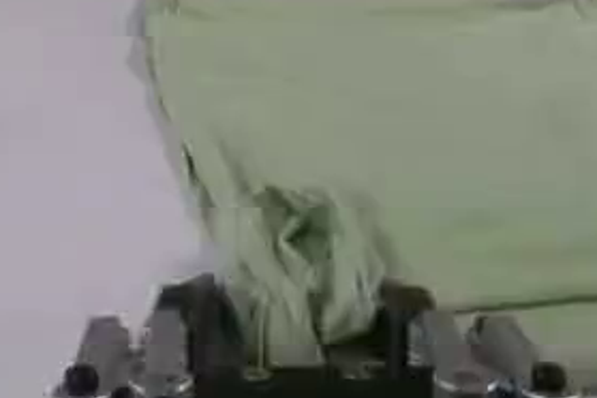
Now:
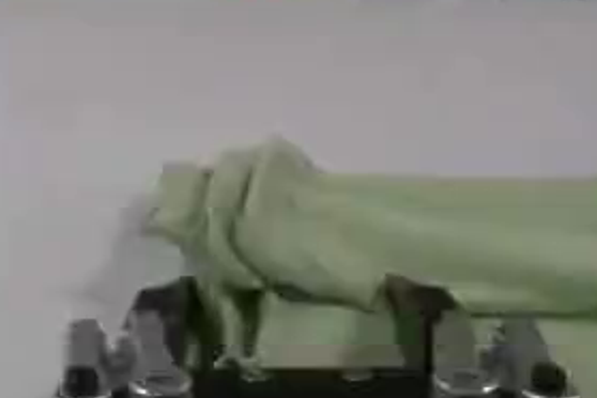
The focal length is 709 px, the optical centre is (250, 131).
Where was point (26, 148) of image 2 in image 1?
out of view
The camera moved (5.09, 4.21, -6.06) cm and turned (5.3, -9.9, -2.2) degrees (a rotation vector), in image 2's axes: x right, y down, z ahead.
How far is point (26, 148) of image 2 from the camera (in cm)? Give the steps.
Match in image 1: out of view, so can't triangulate
Depth by eye ≈ 32.9 cm
